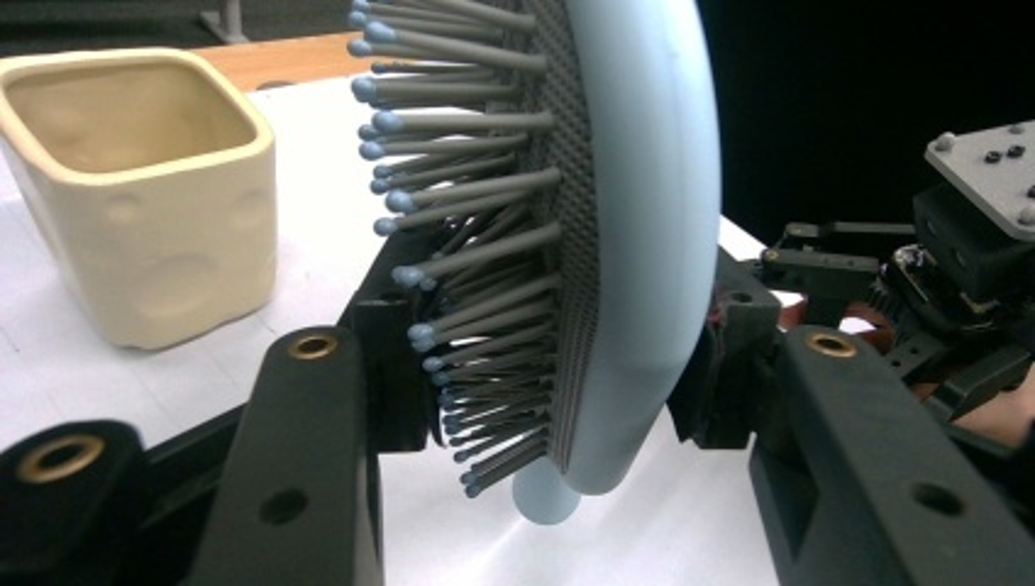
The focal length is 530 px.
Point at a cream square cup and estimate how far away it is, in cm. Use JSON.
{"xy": [137, 140], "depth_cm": 24.7}
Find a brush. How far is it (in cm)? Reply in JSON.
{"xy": [540, 133], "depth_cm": 7.4}
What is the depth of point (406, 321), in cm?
8.2
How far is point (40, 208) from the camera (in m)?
0.197
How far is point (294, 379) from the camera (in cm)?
7.0
